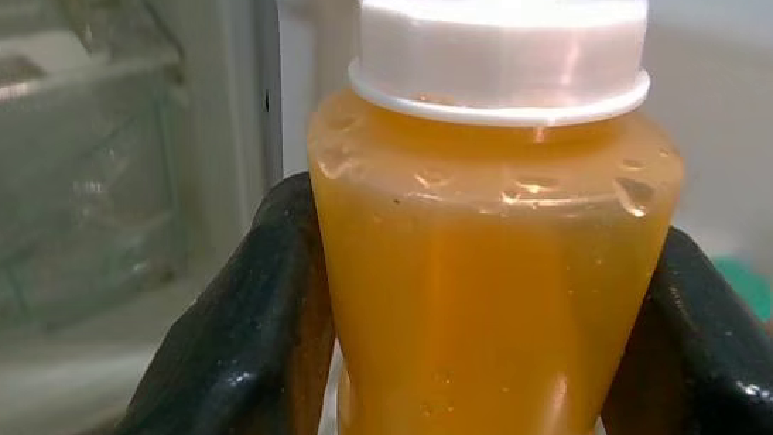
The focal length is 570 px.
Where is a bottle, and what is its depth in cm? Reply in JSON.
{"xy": [495, 180], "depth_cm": 5.8}
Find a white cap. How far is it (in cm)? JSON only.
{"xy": [498, 45], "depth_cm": 5.8}
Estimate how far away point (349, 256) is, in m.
0.066
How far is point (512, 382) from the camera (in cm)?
6.7
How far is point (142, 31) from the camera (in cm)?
33.8
